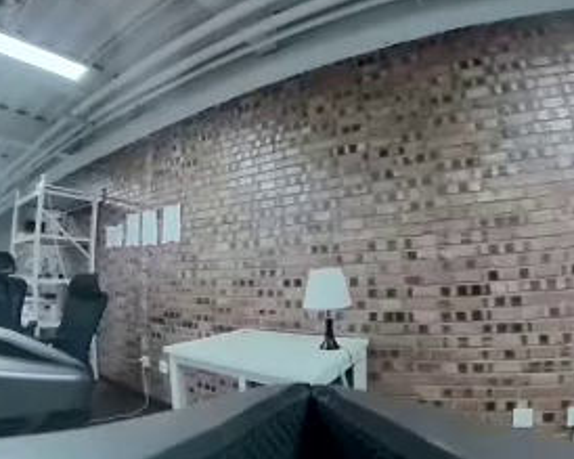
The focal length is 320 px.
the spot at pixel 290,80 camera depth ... 1.86m.
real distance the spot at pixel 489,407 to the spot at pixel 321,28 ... 2.25m.
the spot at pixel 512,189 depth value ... 1.19m.
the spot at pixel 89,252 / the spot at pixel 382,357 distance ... 2.86m.
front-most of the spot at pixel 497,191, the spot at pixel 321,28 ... The spot at pixel 497,191.
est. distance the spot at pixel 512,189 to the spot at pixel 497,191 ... 0.07m.
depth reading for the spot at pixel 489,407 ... 1.13m.
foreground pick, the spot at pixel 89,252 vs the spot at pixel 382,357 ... The spot at pixel 382,357.
